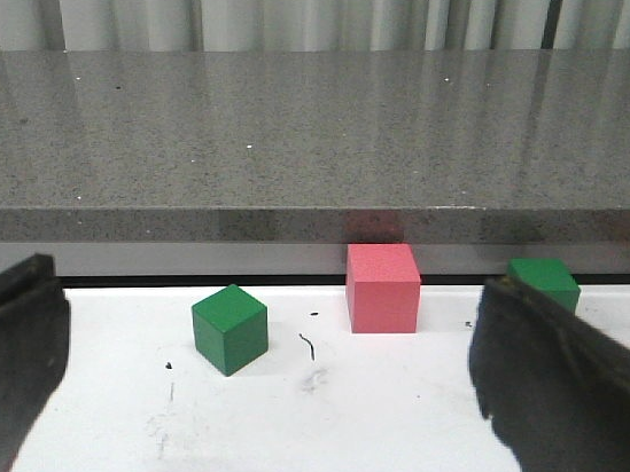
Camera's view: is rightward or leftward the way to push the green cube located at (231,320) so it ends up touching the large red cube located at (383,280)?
rightward
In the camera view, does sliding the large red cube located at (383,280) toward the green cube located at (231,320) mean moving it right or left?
left
